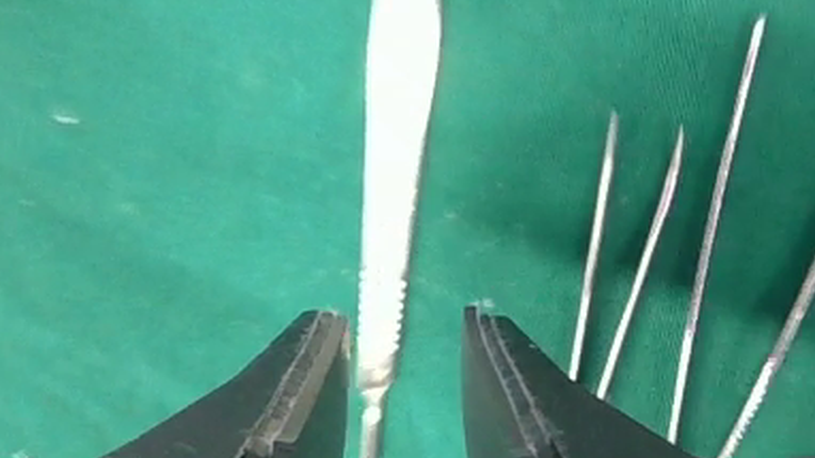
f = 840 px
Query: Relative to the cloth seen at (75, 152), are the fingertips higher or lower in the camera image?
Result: lower
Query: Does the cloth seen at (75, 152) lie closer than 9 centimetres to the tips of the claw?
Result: no
